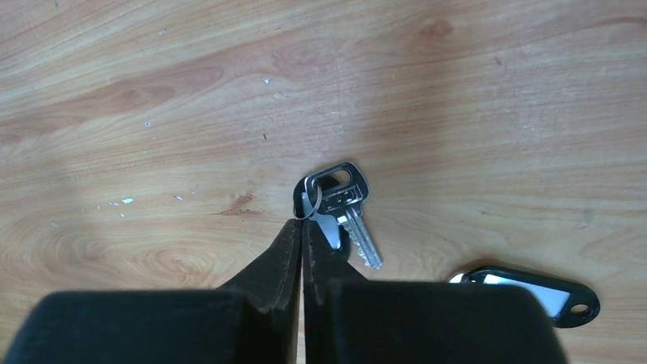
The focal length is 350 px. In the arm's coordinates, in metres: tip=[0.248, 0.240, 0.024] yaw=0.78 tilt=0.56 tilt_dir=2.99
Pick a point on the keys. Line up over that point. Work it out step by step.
Keys: pixel (341, 204)
Going straight down, the gripper lands at: (298, 214)
Offset right in the picture ≈ 0.021 m
Offset up in the picture ≈ 0.010 m
Picture right, in the arm's axes = (cos(yaw), sin(yaw)) = (cos(0.78), sin(0.78)) = (0.711, 0.703)
Picture up, in the arm's axes = (-sin(yaw), cos(yaw)) = (-0.703, 0.711)
Move = offset right * picture right + offset up * picture up = 0.021 * (0.711, 0.703) + 0.010 * (-0.703, 0.711) = (0.008, 0.022) m
New position = tip + move = (0.248, 0.240) + (0.008, 0.022) = (0.256, 0.262) m
Distance to move = sqrt(0.008^2 + 0.022^2) = 0.023 m
Lined up to begin with (within 0.02 m)? 0.023 >= 0.02, so no
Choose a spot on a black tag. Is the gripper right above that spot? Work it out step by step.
Black tag: pixel (558, 303)
Going straight down, the gripper lands at: (298, 214)
Offset right in the picture ≈ 0.106 m
Offset up in the picture ≈ -0.019 m
Picture right, in the arm's axes = (cos(yaw), sin(yaw)) = (cos(0.78), sin(0.78)) = (0.711, 0.703)
Picture up, in the arm's axes = (-sin(yaw), cos(yaw)) = (-0.703, 0.711)
Move = offset right * picture right + offset up * picture up = 0.106 * (0.711, 0.703) + (-0.019) * (-0.703, 0.711) = (0.089, 0.061) m
New position = tip + move = (0.248, 0.240) + (0.089, 0.061) = (0.337, 0.301) m
Distance to move = sqrt(0.089^2 + 0.061^2) = 0.108 m
Lined up (within 0.02 m)? 0.108 >= 0.02, so no
